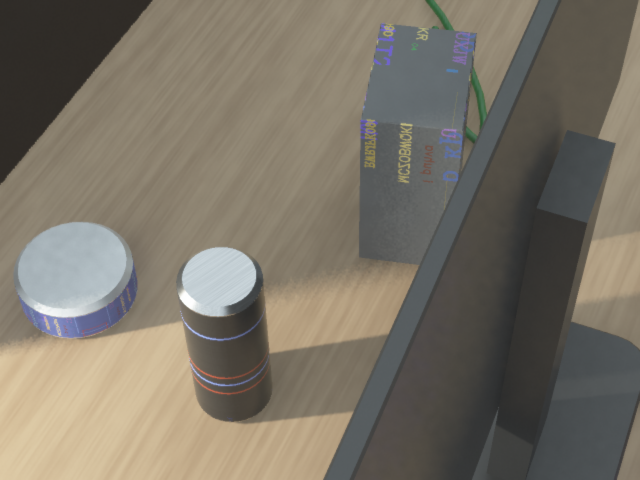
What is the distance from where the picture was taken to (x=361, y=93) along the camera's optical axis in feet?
3.411

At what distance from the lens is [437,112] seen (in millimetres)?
819

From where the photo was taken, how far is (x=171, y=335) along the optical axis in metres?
0.893

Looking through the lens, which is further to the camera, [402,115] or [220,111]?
[220,111]

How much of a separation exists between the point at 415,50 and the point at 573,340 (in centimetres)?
23.0

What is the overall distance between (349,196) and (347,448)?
62.7 cm

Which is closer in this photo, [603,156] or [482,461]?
[603,156]

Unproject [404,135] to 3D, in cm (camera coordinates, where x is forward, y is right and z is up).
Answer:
(82.1, 5.6, 6.9)

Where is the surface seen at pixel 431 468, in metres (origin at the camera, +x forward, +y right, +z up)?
(0.518, 0.046, -0.095)

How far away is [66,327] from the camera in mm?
877

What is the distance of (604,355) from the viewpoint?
34.07 inches

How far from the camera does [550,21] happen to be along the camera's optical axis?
1.506 ft

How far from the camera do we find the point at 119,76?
3.467 feet

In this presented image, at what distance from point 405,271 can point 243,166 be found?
0.534ft

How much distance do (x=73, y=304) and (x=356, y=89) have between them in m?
0.316

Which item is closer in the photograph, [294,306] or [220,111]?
[294,306]

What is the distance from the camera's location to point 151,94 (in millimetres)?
1043

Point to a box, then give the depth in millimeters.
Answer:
(412, 137), 821 millimeters
